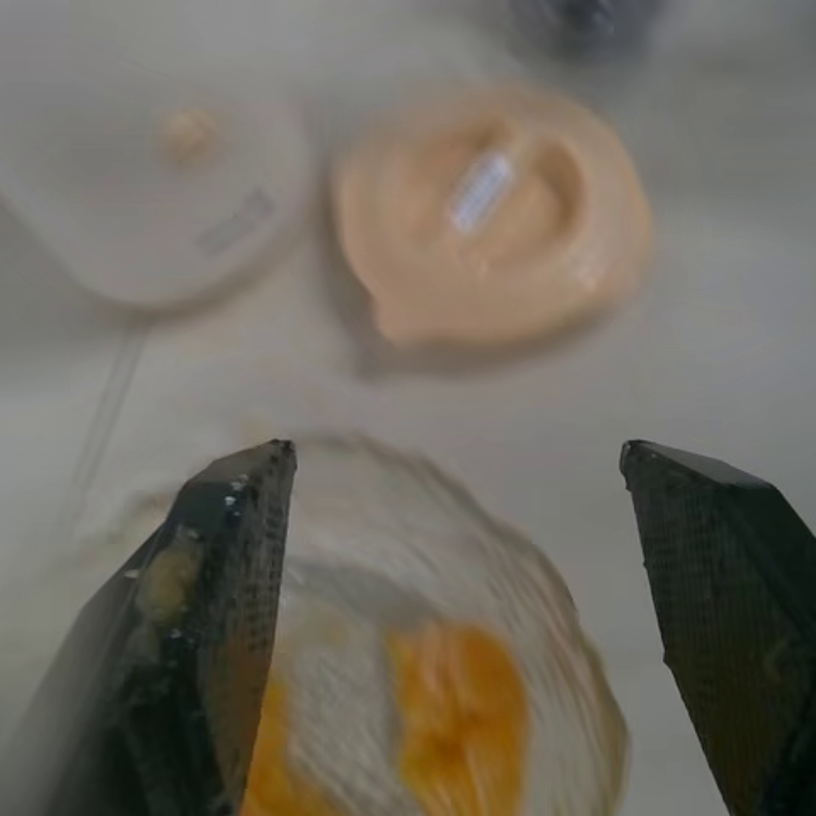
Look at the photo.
What distance separates the beige blender lid at (492, 211) from the camera in millimeters? No need to be exact. Return JSON.
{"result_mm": 287}

Give your best guess for how wide the beige blender lid at (492, 211) is. Measure in millimeters. No need to be exact. Return JSON.
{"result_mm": 131}

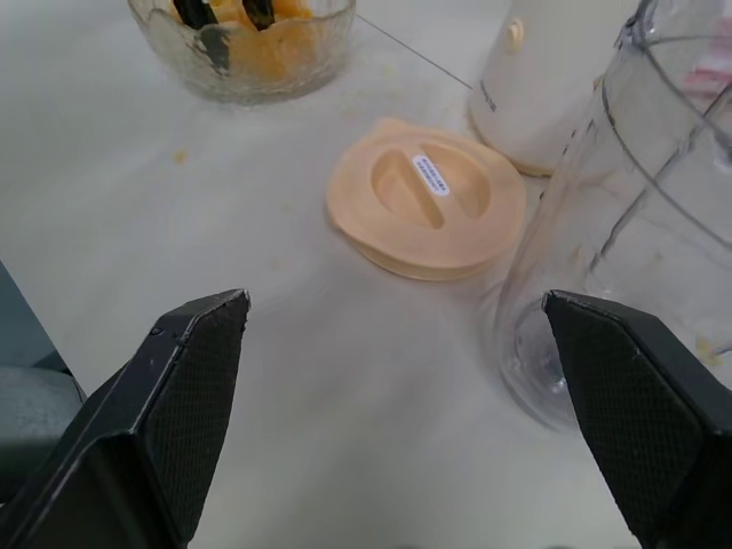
What distance separates the beige blender lid at (428, 203) from the camera in millimeters? No need to be exact. Return JSON.
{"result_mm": 299}

